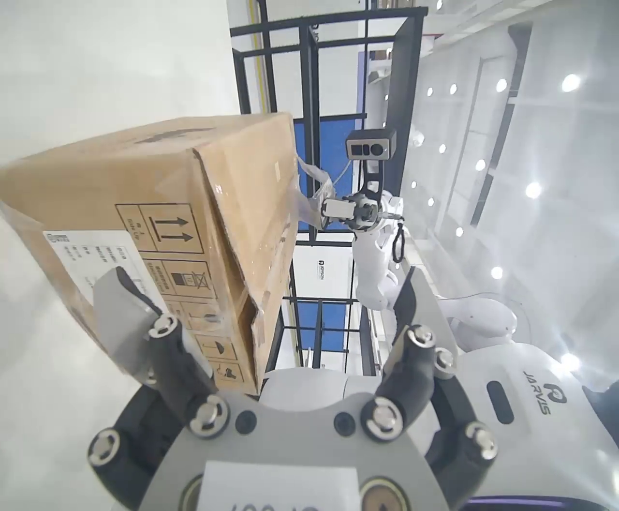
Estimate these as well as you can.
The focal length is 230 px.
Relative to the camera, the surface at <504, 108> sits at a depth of 3.79 meters.
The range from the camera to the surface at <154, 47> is 0.28 meters.
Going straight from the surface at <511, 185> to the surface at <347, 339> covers 4.18 meters.
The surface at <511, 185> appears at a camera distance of 4.09 meters.
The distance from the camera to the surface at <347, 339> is 3.57 meters.
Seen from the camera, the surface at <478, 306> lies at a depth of 0.54 meters.
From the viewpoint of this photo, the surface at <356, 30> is 2.14 meters away.
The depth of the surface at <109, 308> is 0.07 meters.
